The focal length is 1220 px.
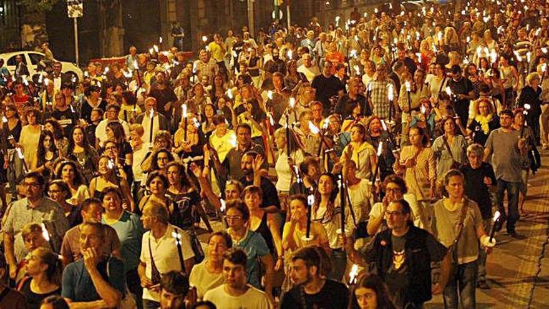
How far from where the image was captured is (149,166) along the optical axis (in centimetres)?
1203

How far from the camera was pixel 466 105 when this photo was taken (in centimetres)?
1698

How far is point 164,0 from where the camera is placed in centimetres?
4259

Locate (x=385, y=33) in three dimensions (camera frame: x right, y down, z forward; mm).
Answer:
(2651, -2897, 29234)

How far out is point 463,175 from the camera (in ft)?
34.9

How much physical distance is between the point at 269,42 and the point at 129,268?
2477 centimetres

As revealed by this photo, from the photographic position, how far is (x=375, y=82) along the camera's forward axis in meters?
16.8

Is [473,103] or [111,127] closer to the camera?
[111,127]

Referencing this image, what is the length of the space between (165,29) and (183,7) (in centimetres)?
164

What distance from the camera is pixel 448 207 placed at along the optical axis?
9.52m

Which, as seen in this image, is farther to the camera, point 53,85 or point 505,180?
point 53,85

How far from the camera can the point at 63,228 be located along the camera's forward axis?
32.1ft

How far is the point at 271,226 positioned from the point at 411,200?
3.87ft

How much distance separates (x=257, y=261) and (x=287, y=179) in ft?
12.6

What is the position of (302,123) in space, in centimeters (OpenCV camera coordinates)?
(32, -35, 1398)

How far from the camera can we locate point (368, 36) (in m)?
29.3

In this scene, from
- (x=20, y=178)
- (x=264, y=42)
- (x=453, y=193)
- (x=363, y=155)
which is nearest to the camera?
(x=453, y=193)

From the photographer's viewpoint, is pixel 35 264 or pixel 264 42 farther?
pixel 264 42

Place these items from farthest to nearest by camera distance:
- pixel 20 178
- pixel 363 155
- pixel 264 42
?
pixel 264 42, pixel 20 178, pixel 363 155

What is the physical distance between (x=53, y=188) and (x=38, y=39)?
96.8 feet

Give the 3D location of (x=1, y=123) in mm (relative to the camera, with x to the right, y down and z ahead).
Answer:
(-3543, -405, 15852)

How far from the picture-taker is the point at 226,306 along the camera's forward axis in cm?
738

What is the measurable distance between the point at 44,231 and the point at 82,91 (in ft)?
32.5
